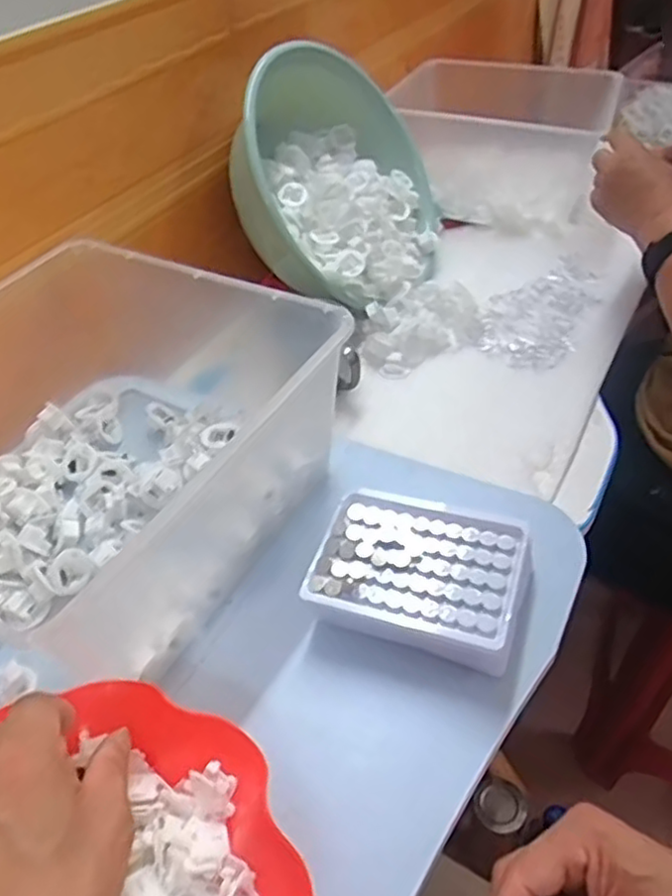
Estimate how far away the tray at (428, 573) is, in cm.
45.7
